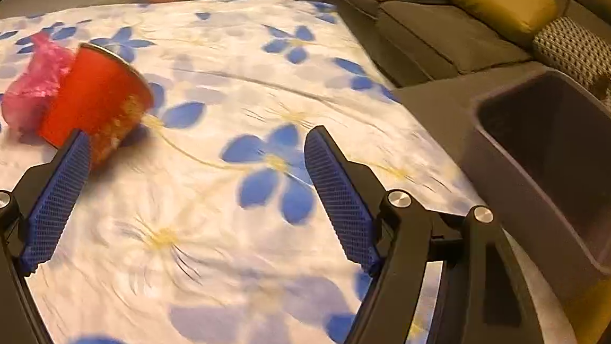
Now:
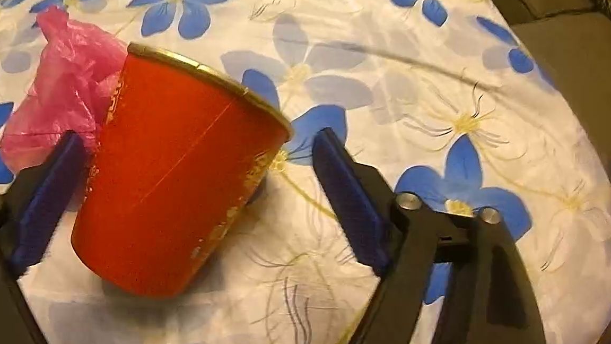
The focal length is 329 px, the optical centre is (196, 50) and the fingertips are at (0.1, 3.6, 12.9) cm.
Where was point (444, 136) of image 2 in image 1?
[271, 122]
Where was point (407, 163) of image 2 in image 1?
[239, 132]
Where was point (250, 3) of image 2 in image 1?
[163, 48]
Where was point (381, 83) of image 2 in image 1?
[235, 92]
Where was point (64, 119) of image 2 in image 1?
[43, 85]
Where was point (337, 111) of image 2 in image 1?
[200, 105]
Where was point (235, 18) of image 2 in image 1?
[150, 56]
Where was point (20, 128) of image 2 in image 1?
[15, 90]
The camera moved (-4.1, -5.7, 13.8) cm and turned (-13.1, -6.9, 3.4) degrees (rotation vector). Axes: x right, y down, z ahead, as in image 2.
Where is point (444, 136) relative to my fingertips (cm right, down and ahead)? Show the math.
In image 1: (271, 122)
Lens distortion: too large to triangulate
Estimated depth ≈ 14.8 cm
Right of the camera ≈ 14.7 cm
Down from the camera ≈ 5.1 cm
Offset = (right, down, depth) − fingertips = (14.7, 5.1, 14.8) − (0.1, 3.6, 12.9) = (14.6, 1.5, 1.9) cm
Between the fingers? no
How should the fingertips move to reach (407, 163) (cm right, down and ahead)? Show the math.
In image 1: (239, 132)
Lens distortion: too large to triangulate
Estimated depth ≈ 14.4 cm
Right of the camera ≈ 11.5 cm
Down from the camera ≈ 6.2 cm
Offset = (right, down, depth) − fingertips = (11.5, 6.2, 14.4) − (0.1, 3.6, 12.9) = (11.4, 2.6, 1.5) cm
Between the fingers? no
